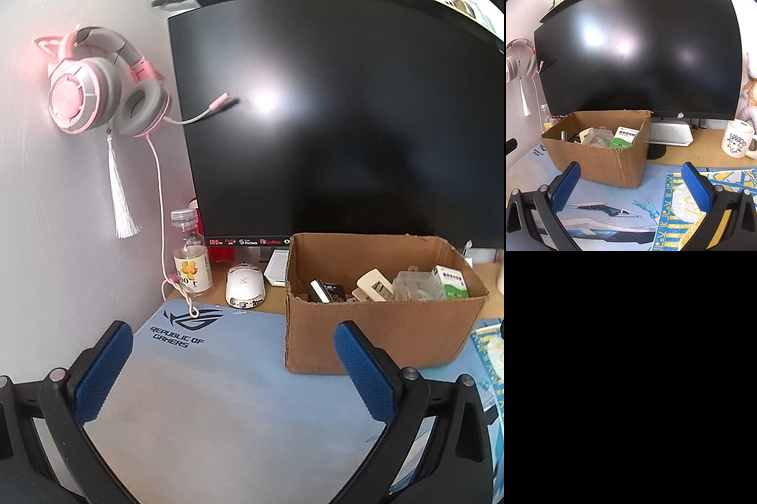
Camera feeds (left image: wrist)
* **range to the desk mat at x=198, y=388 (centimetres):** 23.0
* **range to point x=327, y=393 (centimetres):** 21.0
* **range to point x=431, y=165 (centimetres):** 24.3
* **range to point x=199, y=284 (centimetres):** 38.0
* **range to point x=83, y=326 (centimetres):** 26.1
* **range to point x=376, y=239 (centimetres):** 30.3
